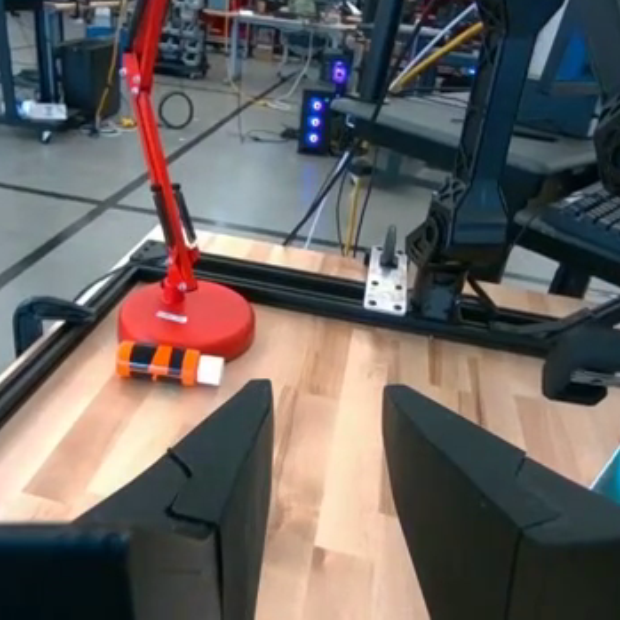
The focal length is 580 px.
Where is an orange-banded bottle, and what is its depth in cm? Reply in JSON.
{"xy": [167, 363], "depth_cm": 53.8}
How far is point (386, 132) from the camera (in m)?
1.053
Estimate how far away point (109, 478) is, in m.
0.442
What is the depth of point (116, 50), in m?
4.287
